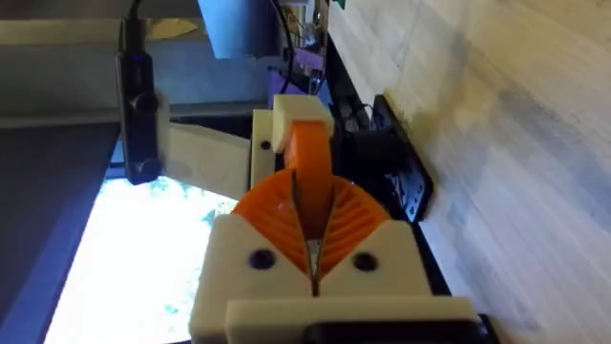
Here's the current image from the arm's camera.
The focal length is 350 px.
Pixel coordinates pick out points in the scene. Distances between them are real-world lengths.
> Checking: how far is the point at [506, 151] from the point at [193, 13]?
3663 mm.
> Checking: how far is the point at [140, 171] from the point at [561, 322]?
355 mm.
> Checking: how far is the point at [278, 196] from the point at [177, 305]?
3741 mm.
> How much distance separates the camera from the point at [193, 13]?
3372 mm.
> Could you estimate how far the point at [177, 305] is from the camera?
3420 mm.
